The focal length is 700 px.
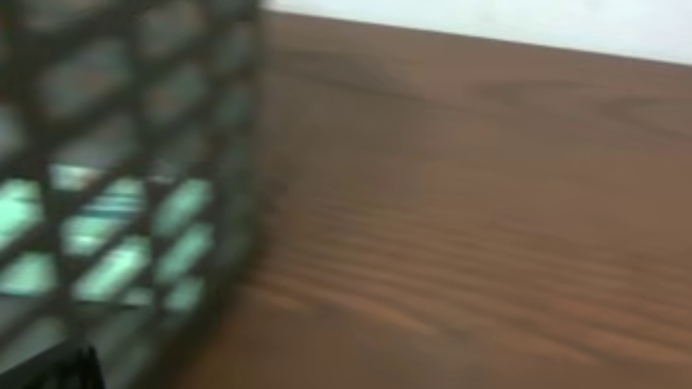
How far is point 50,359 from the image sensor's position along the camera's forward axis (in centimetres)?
9.3

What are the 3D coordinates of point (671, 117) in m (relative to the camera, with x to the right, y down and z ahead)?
(0.239, -0.056, 0.486)

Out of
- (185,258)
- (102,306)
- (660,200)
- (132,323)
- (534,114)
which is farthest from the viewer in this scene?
(534,114)

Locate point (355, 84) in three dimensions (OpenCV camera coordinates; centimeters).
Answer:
(0.8, -8.3, 52.5)

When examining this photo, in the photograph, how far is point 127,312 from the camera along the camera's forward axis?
0.242m

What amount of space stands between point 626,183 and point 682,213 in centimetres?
3.9

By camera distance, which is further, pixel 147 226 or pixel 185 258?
pixel 185 258

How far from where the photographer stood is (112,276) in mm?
226

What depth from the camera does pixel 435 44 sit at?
58.7 centimetres

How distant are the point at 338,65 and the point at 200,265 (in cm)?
29.9

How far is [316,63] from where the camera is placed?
0.555 meters

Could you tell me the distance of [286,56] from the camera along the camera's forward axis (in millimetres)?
562

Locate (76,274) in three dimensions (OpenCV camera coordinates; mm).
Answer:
(-74, 22, 208)

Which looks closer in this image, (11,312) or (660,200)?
(11,312)

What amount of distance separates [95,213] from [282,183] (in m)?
0.221

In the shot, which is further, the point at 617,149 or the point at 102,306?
the point at 617,149

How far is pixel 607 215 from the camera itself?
397mm

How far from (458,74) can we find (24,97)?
0.415 m

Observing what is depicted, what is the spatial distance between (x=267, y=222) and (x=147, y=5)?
8.29 inches

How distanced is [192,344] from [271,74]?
10.49 inches

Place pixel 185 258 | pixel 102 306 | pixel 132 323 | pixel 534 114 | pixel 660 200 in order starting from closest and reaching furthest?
pixel 102 306, pixel 132 323, pixel 185 258, pixel 660 200, pixel 534 114

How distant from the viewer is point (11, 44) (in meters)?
0.158

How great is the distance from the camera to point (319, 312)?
34.2 cm
